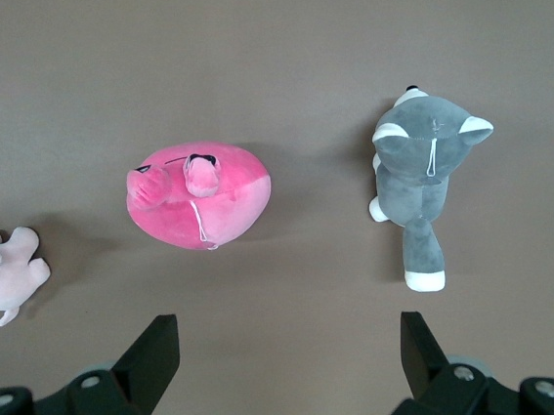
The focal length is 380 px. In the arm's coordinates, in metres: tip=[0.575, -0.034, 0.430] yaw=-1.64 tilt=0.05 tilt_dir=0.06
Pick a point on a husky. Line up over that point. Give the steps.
Husky: pixel (421, 177)
Going straight down, the gripper lands at: (307, 202)
Error right in the image: about 0.145 m
Error up in the image: about 0.044 m
Image right, in the arm's axes = (cos(yaw), sin(yaw)) = (cos(-1.64), sin(-1.64)) = (-0.069, -0.998)
Image up, in the arm's axes = (-sin(yaw), cos(yaw)) = (0.998, -0.069)
Move = error right * image right + error up * image up = 0.145 * (-0.069, -0.998) + 0.044 * (0.998, -0.069) = (0.034, -0.148) m
Target = tip + move = (0.575, -0.034) + (0.034, -0.148) = (0.609, -0.182) m
Length of the move = sqrt(0.034^2 + (-0.148)^2) = 0.152 m
Lined up already (within 0.02 m)? 0.152 >= 0.02, so no
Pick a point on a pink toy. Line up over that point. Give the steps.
Pink toy: pixel (199, 195)
Going straight down, the gripper lands at: (307, 202)
Error right in the image: about -0.113 m
Error up in the image: about 0.030 m
Image right, in the arm's axes = (cos(yaw), sin(yaw)) = (cos(-1.64), sin(-1.64)) = (-0.069, -0.998)
Image up, in the arm's axes = (-sin(yaw), cos(yaw)) = (0.998, -0.069)
Move = error right * image right + error up * image up = -0.113 * (-0.069, -0.998) + 0.030 * (0.998, -0.069) = (0.038, 0.111) m
Target = tip + move = (0.575, -0.034) + (0.038, 0.111) = (0.613, 0.077) m
Length of the move = sqrt(0.038^2 + 0.111^2) = 0.117 m
Lined up already (within 0.02 m)? 0.117 >= 0.02, so no
